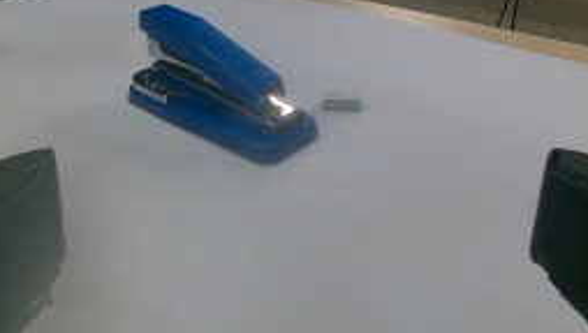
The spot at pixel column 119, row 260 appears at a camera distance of 215mm.
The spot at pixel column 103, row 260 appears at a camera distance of 214mm.
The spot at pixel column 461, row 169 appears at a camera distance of 276mm.
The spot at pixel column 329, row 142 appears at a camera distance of 298mm.
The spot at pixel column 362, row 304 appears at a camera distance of 201mm.
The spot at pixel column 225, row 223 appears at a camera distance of 237mm.
